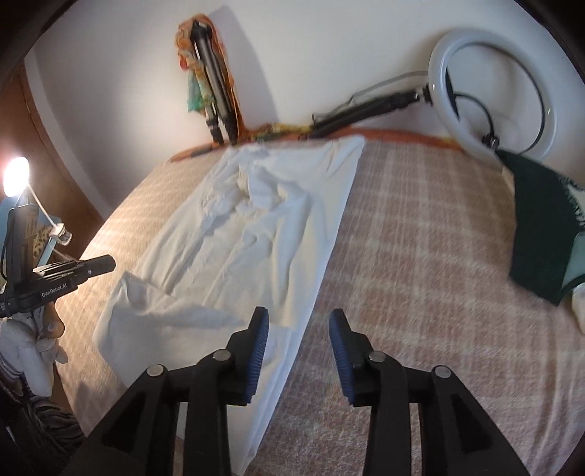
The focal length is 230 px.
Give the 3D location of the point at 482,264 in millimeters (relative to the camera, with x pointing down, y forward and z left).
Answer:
(13, 156, -175)

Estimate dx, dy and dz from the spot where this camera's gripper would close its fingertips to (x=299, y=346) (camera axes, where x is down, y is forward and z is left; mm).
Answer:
(33, 25, -3)

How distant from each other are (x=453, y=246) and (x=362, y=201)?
0.11 meters

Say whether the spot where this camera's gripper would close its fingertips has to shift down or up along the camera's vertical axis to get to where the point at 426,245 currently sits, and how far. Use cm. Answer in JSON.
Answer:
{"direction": "up", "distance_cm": 4.1}

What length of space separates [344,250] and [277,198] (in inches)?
4.01

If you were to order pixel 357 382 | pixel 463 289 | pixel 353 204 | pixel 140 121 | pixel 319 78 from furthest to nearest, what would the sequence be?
pixel 140 121
pixel 319 78
pixel 353 204
pixel 463 289
pixel 357 382

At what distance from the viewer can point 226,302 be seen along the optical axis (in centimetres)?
18.4

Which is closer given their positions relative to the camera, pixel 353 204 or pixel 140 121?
pixel 353 204

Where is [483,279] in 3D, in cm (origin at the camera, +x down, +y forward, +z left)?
(2.6, 14.8, -16.9)

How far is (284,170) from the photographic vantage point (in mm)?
289

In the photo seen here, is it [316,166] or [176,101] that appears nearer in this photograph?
[316,166]

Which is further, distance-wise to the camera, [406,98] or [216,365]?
[406,98]

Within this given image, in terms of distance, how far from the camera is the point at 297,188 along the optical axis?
259mm

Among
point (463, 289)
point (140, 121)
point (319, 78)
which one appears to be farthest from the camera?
point (140, 121)

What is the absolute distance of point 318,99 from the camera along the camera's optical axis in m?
0.38

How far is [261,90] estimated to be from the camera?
15.45 inches

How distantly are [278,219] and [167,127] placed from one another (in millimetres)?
607

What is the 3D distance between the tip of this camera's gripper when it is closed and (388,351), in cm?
7.4

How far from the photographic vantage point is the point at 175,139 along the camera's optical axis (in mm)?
579

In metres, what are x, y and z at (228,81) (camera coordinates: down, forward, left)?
(-0.342, 0.354, 0.133)

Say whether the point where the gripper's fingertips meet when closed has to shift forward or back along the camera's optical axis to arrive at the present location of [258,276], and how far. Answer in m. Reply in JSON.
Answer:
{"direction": "forward", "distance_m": 0.064}

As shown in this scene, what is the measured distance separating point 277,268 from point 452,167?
10.92 inches

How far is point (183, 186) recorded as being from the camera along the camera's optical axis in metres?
0.39

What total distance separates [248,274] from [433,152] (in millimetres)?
315

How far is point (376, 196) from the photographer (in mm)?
235

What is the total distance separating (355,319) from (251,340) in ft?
0.33

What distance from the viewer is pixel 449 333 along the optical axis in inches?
5.19
